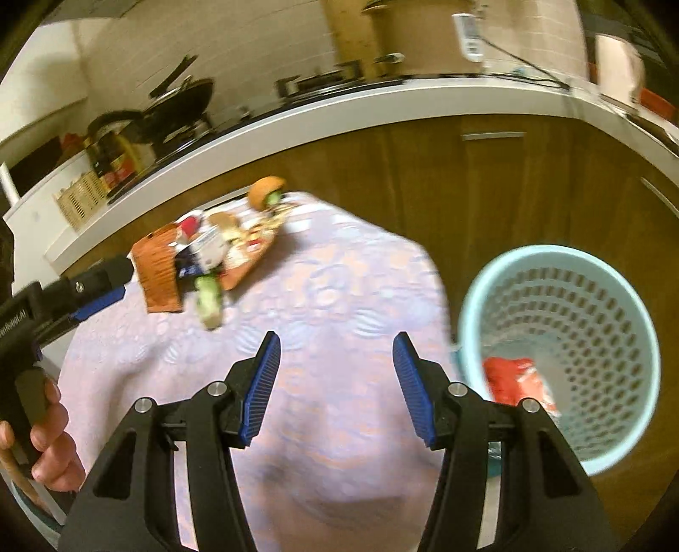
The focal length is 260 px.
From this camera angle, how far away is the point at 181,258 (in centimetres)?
24.6

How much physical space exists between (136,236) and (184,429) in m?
0.56

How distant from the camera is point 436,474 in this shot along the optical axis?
0.12 metres

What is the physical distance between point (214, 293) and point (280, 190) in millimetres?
185

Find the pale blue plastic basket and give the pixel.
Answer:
(615, 276)

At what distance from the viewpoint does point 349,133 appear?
362mm

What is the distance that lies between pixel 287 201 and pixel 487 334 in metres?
0.33

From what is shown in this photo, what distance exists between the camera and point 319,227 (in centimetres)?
28.9

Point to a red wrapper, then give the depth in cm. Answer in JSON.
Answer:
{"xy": [516, 380], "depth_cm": 28.7}

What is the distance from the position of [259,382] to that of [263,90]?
0.97 meters

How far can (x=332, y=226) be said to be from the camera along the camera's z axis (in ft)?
0.94

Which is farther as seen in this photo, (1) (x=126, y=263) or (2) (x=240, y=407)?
(1) (x=126, y=263)

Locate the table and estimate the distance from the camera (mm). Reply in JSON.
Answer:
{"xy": [340, 276], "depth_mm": 233}

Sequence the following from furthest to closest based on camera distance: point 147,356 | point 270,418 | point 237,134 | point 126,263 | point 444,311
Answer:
point 237,134, point 147,356, point 444,311, point 270,418, point 126,263

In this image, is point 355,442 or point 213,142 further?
point 213,142

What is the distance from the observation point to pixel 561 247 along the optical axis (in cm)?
24.3

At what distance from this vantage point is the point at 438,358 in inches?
6.51

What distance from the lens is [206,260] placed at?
0.25 m

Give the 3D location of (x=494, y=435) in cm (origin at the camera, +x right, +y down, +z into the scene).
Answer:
(5.0, 5.1, 6.1)

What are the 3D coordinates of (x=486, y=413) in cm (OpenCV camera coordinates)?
(4.5, 4.2, 6.2)
